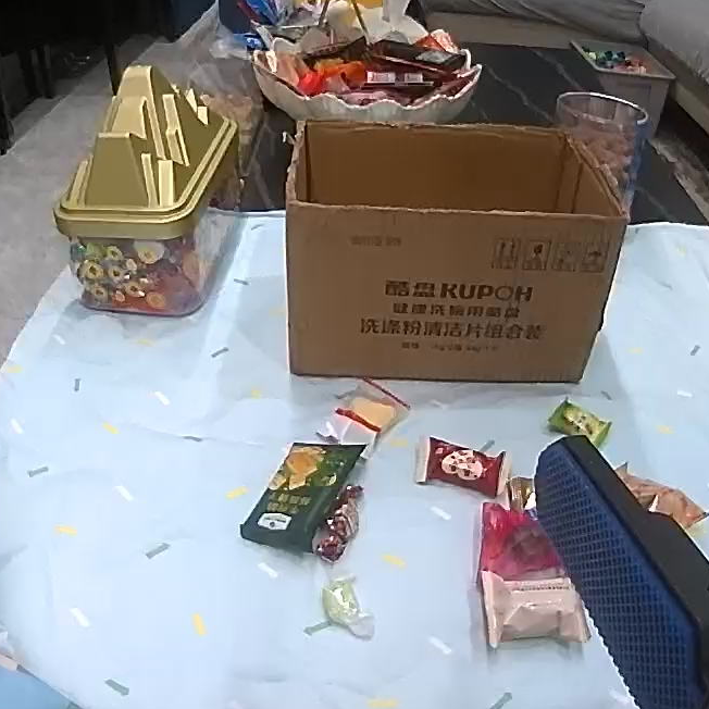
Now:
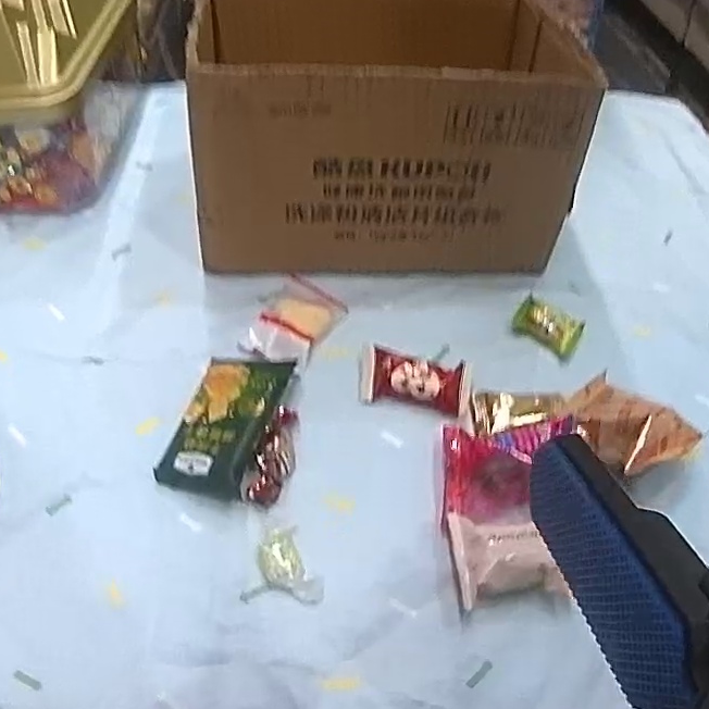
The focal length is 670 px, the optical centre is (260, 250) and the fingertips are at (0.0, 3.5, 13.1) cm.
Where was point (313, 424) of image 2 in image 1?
[375, 497]
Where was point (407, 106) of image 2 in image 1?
[462, 238]
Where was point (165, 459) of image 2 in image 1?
[250, 518]
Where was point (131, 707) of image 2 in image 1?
out of view
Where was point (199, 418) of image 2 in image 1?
[281, 487]
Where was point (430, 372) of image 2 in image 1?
[475, 459]
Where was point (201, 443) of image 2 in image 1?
[282, 506]
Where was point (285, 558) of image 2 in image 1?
[344, 600]
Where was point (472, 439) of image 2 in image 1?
[507, 513]
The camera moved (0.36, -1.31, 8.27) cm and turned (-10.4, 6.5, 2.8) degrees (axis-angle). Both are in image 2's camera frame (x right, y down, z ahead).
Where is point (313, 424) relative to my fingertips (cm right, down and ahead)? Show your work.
Match in image 1: (375, 497)
Lens distortion: too large to triangulate
Estimated depth: about 35.5 cm
Right of the camera: about 2.9 cm
Down from the camera: about 9.5 cm
From the fingertips = (right, down, depth) - fingertips = (2.9, 9.5, 35.5) - (0.0, 3.5, 13.1) = (2.9, 6.0, 22.4) cm
Between the fingers? no
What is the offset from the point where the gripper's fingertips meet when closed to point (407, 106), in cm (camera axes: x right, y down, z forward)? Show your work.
Match in image 1: (462, 238)
Lens distortion: too large to triangulate
Estimated depth: about 34.0 cm
Right of the camera: about 7.7 cm
Down from the camera: about -7.6 cm
From the fingertips = (right, down, depth) - fingertips = (7.7, -7.6, 34.0) - (0.0, 3.5, 13.1) = (7.7, -11.1, 20.9) cm
Between the fingers? no
